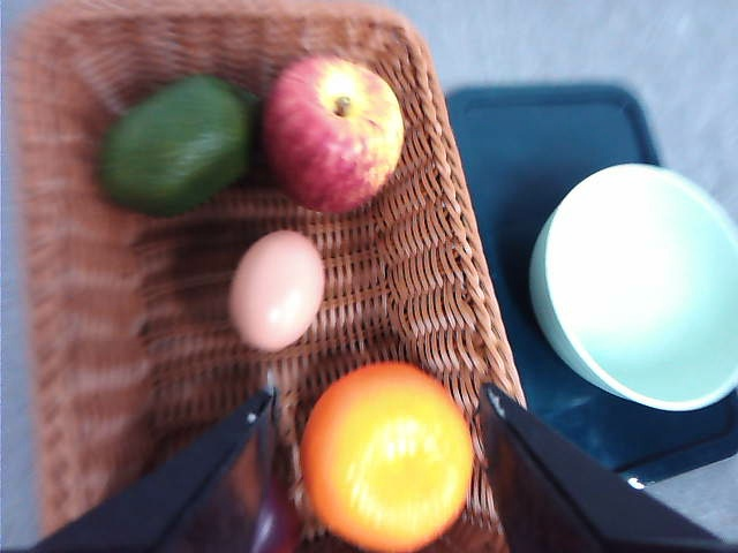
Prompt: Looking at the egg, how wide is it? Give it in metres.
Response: 0.04

